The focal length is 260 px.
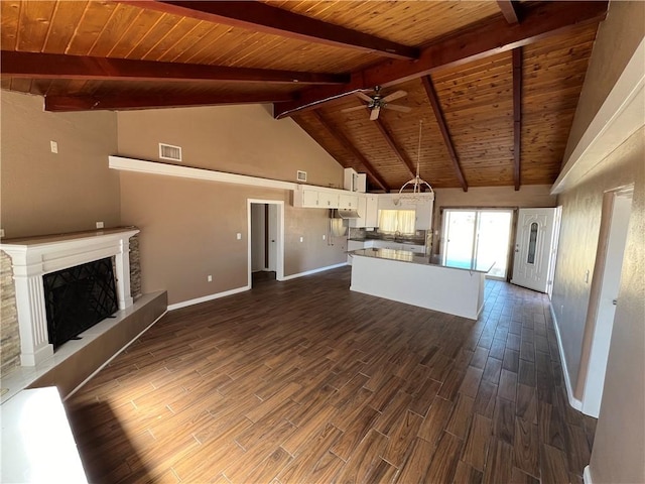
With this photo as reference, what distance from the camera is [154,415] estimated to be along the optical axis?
2.29 metres

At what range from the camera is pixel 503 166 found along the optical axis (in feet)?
20.6

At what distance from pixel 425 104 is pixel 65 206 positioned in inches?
226

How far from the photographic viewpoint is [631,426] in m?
1.30

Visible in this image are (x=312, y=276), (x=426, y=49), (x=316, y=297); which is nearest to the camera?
(x=426, y=49)

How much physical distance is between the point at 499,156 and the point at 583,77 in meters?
2.32

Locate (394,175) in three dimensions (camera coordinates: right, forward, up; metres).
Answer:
(2.24, 8.16, 2.05)

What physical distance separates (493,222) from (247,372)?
24.7ft

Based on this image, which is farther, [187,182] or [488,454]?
[187,182]

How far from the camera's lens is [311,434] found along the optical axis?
7.06 feet

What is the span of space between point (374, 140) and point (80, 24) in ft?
18.7

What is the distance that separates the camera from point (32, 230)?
262cm

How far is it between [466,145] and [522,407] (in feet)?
16.9

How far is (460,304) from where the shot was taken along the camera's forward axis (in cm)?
468

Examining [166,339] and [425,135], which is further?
[425,135]

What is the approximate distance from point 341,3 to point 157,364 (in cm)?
416

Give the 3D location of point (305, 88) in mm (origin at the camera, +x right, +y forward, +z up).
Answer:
(-323, 5105, 2988)

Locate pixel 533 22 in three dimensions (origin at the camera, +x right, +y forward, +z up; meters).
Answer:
(2.31, 2.88, 2.40)

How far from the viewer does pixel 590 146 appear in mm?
2307

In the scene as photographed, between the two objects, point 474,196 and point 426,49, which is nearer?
point 426,49

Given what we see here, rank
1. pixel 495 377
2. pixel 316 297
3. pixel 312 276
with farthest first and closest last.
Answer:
pixel 312 276
pixel 316 297
pixel 495 377

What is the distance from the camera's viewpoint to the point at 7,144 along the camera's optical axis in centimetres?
236

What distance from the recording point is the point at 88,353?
275 centimetres
